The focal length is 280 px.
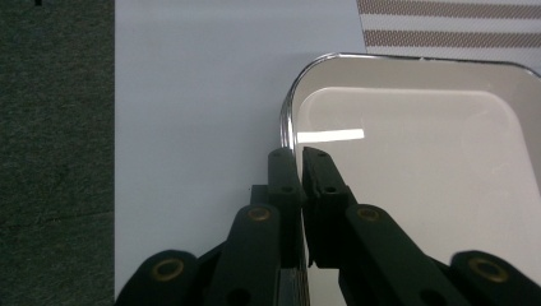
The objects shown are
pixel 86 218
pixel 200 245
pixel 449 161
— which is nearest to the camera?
pixel 200 245

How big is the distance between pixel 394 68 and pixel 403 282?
4.56 inches

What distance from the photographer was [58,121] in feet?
2.41

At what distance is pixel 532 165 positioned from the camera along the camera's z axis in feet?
0.53

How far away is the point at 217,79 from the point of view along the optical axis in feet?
0.48

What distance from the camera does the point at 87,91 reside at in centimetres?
76.4

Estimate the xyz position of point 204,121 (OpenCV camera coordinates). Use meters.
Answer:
(-0.033, -0.016, 0.140)

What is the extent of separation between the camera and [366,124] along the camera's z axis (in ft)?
0.48

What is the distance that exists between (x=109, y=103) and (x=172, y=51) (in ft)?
2.44

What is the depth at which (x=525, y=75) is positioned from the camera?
0.15 m

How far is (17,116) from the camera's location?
2.376ft

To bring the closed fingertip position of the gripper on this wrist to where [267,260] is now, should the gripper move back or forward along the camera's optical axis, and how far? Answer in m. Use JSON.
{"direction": "back", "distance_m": 0.057}

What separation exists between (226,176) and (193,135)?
2.6 cm

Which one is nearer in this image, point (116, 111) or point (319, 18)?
point (116, 111)

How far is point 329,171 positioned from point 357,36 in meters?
0.12

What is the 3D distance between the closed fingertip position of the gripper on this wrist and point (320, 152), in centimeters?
1.4

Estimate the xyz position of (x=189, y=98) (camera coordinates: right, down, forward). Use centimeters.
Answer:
(-4.2, -2.8, 14.1)

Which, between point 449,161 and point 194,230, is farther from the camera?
point 449,161

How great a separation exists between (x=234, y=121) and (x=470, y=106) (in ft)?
0.46

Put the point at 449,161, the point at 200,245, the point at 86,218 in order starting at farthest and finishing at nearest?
1. the point at 86,218
2. the point at 449,161
3. the point at 200,245

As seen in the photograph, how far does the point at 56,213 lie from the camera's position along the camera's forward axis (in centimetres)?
69.4

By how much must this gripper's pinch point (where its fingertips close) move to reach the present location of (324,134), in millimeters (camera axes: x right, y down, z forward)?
(17, -17, 26)

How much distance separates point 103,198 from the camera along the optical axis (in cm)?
71.2

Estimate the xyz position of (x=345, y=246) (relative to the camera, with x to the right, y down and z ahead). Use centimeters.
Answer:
(2.0, 2.5, 7.3)

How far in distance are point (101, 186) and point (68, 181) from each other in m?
0.08

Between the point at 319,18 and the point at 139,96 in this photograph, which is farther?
the point at 319,18

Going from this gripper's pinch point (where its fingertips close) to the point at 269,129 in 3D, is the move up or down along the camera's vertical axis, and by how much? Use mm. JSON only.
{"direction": "up", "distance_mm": 20}
